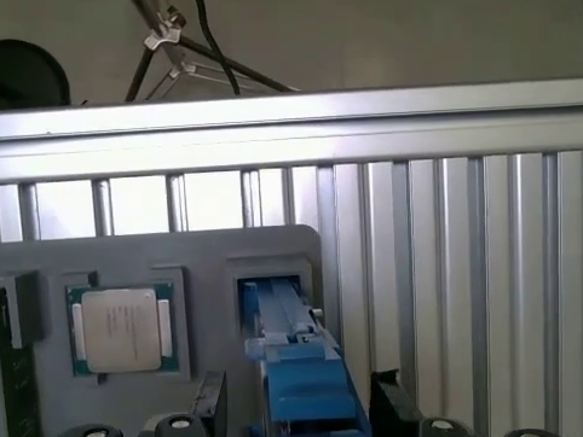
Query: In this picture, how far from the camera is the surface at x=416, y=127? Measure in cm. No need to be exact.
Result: 26
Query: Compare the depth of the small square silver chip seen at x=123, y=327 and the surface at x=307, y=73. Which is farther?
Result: surface at x=307, y=73
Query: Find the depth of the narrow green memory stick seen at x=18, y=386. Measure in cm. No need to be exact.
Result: 22
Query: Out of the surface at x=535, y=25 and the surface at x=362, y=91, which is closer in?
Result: surface at x=362, y=91
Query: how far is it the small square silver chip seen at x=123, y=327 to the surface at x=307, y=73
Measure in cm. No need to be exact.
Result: 93
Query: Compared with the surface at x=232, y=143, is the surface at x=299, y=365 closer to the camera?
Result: yes
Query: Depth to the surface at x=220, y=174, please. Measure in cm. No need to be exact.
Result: 25
